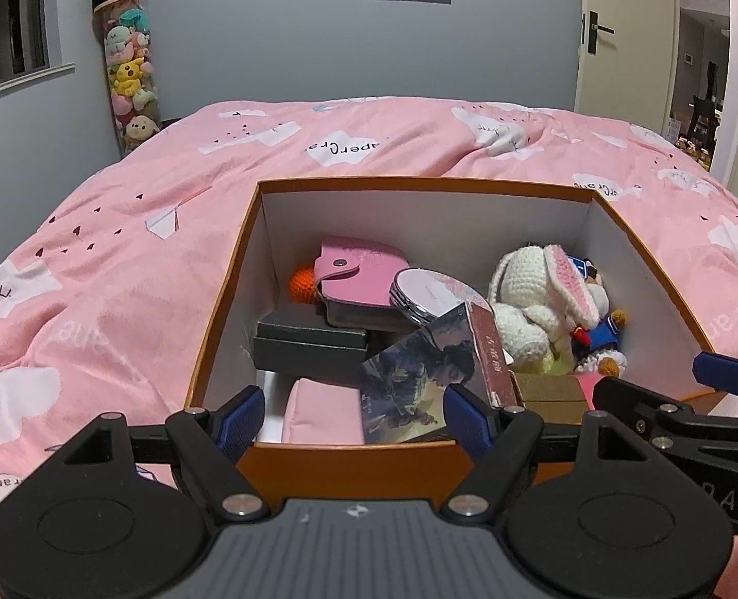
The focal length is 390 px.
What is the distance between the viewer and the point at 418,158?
56.1cm

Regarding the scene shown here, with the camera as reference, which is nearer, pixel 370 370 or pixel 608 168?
pixel 370 370

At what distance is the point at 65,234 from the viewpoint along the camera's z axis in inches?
15.86

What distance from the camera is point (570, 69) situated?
1675 mm

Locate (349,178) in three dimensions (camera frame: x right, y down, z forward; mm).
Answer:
(-15, -95, 293)

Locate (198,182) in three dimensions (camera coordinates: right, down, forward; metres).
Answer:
(-0.265, -0.185, 0.540)

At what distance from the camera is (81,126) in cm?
134.7

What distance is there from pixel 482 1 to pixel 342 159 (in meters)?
1.77

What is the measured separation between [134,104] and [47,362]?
2.03 meters

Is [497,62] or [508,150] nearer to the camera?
[508,150]

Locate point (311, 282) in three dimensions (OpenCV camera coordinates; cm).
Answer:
(-4.7, -1.4, 31.3)

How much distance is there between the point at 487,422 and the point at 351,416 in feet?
0.45

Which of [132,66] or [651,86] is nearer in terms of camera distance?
[132,66]

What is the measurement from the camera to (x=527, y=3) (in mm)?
1475

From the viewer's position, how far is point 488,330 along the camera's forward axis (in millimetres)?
188

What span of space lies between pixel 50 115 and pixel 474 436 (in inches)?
76.31

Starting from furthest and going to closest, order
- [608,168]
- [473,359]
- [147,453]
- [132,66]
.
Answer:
[132,66]
[608,168]
[473,359]
[147,453]

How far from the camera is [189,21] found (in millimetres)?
1464

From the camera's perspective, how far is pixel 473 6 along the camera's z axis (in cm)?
152.8

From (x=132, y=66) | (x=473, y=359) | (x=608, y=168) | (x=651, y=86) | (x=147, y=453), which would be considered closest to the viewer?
(x=147, y=453)

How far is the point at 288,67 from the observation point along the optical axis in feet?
5.62

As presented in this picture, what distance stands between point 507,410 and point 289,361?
163 millimetres

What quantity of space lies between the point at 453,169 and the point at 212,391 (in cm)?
53.2
